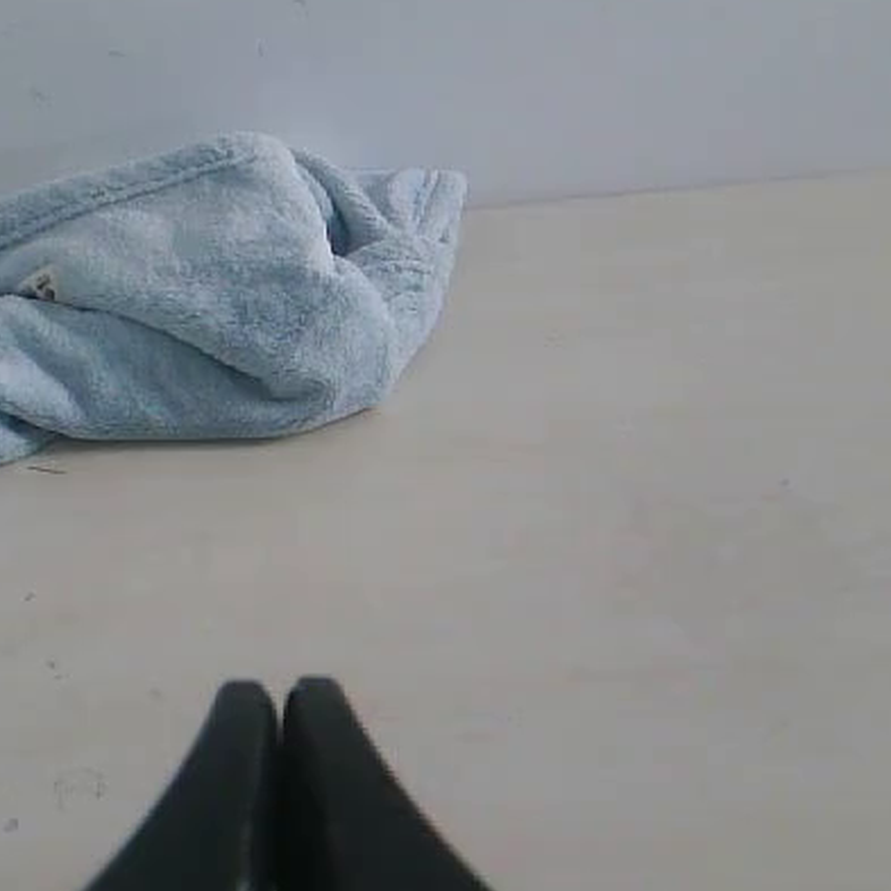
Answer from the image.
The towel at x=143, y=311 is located 37 centimetres from the end effector's fingertips.
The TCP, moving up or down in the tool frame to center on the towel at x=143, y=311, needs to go 3 centimetres down.
